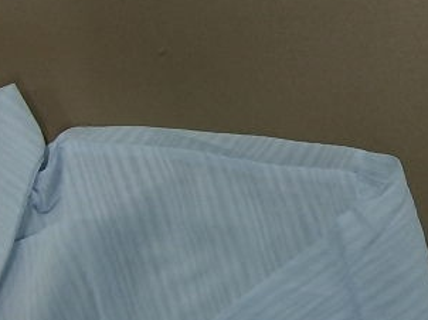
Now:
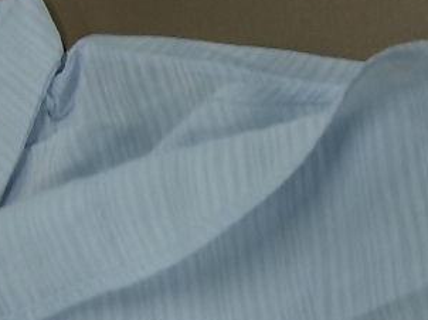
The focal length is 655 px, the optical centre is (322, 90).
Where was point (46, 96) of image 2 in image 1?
[31, 192]
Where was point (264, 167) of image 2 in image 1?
[248, 251]
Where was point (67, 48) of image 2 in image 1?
[48, 143]
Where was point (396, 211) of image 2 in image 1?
[376, 292]
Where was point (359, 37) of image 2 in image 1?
[331, 119]
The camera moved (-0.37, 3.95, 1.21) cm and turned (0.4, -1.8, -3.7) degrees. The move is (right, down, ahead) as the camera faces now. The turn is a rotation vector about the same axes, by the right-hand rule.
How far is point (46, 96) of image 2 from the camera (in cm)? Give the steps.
Same point in image 1: (31, 192)
Lens distortion: small
Without the rotation = (31, 192) rotated by (-0.4, 1.8, 3.7) degrees = (49, 177)
Shift in y = 177 - 96 = 81 px
Pixels from centre = 177 - 90 = 87 px
Depth = (focal length * move down - pixels from centre * move ahead) / shift = (655 * 3.95 - 87 * 1.21) / 81 = (2587.25 - 105.27) / 81 = 2481.98 / 81 = 30.6 cm
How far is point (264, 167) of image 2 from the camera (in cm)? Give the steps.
Same point in image 1: (248, 251)
Lens distortion: small
Without the rotation = (248, 251) rotated by (-0.4, 1.8, 3.7) degrees = (258, 251)
Shift in y = 251 - 167 = 84 px
Pixels from centre = 251 - 90 = 161 px
Depth = (focal length * move down - pixels from centre * move ahead) / shift = (655 * 3.95 - 161 * 1.21) / 84 = (2587.25 - 194.81) / 84 = 2392.44 / 84 = 28.5 cm
